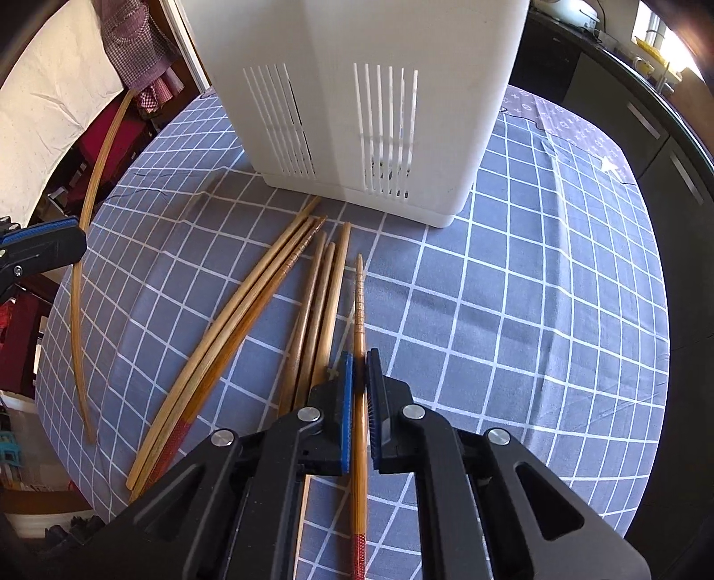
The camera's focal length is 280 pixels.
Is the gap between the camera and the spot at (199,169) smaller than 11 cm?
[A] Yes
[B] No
[B] No

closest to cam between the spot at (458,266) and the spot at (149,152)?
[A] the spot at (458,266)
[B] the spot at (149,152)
[A] the spot at (458,266)

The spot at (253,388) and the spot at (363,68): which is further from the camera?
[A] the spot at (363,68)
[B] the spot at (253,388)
[B] the spot at (253,388)

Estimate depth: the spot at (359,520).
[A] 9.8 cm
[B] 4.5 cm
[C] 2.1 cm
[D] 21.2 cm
[A] 9.8 cm

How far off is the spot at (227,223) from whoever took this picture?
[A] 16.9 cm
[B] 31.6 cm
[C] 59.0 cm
[A] 16.9 cm

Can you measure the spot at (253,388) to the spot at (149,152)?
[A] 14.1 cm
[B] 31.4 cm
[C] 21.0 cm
[B] 31.4 cm

